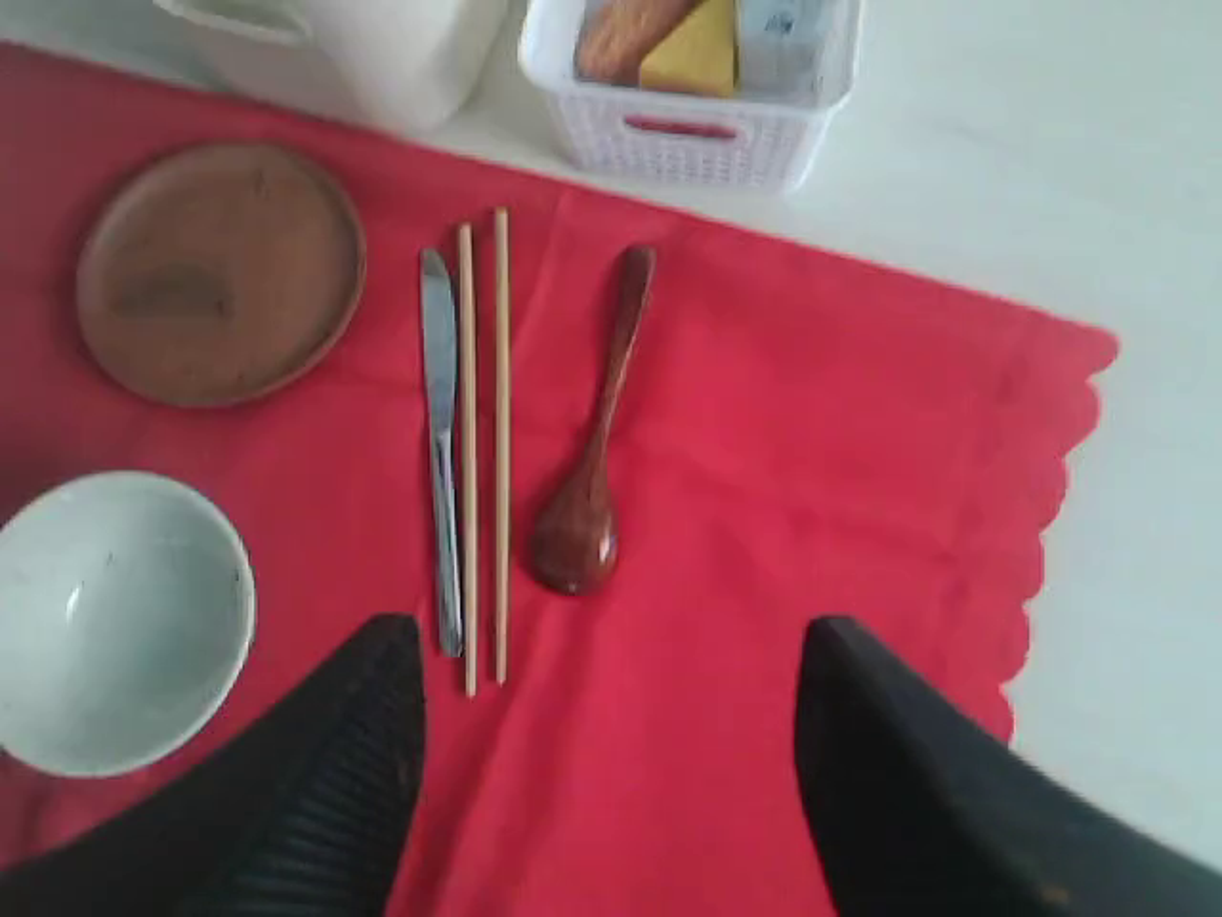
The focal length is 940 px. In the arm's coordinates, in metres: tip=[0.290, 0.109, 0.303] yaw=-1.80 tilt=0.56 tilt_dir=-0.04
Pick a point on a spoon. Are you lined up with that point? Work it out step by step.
Spoon: at (575, 543)
Going straight down, the gripper lands at: (677, 625)
Offset right in the image ≈ -0.046 m
Offset up in the image ≈ 0.035 m
Image right, in the arm's axes = (cos(yaw), sin(yaw)) = (cos(-1.80), sin(-1.80)) = (-0.227, -0.974)
Image up, in the arm's axes = (-sin(yaw), cos(yaw)) = (0.974, -0.227)
Move = offset right · image right + offset up · image up = -0.046 · (-0.227, -0.974) + 0.035 · (0.974, -0.227) = (0.045, 0.037) m
Target = tip + move = (0.290, 0.109) + (0.045, 0.037) = (0.335, 0.146) m
Length of the move = √(0.045² + 0.037²) = 0.058 m
Lined up (within 0.02 m)? 0.058 ≥ 0.02, so no
